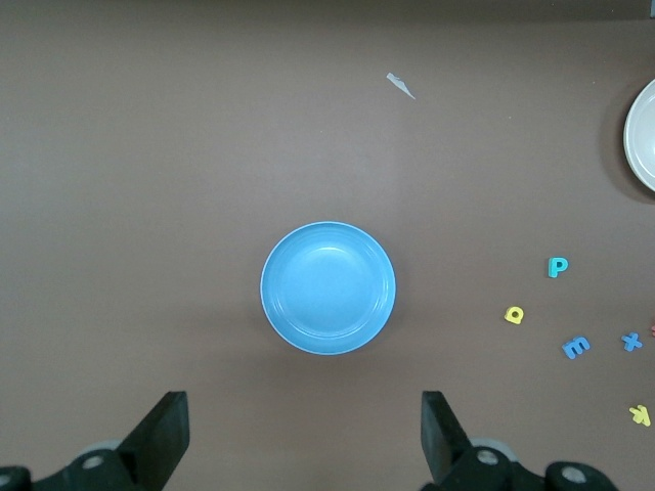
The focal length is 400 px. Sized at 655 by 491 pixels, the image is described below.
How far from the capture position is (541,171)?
23.66 inches

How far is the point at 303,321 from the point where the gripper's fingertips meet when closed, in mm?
438

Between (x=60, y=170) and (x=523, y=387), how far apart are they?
0.782 m

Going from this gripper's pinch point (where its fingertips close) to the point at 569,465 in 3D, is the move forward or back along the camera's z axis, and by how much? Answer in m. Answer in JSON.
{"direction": "back", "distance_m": 0.067}

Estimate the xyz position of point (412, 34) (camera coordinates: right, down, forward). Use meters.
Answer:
(0.122, -0.320, 0.583)

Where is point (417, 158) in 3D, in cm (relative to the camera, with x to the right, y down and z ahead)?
(13.0, -13.8, 59.5)

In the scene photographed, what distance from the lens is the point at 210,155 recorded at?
0.588 meters

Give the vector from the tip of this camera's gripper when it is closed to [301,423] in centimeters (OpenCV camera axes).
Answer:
(-3.5, 21.0, 45.3)

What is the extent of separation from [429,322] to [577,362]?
24.8cm

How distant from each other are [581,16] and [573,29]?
2.1 cm

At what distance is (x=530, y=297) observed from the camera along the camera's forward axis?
0.613m

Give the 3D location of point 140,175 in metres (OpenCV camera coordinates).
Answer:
(-0.283, -0.111, 0.588)

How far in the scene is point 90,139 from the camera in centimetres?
58.3

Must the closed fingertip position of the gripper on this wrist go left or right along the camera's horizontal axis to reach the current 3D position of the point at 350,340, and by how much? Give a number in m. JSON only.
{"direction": "right", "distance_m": 0.040}

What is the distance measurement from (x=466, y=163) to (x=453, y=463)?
549mm

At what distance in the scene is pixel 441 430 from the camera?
0.121 m

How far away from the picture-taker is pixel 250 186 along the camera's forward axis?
1.944 ft

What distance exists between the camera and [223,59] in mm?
580

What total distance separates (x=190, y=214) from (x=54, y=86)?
0.888 feet

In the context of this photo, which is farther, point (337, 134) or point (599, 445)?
point (599, 445)

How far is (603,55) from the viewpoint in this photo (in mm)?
591

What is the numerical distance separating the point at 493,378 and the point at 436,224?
0.854 feet

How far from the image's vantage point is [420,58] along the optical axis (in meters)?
0.586
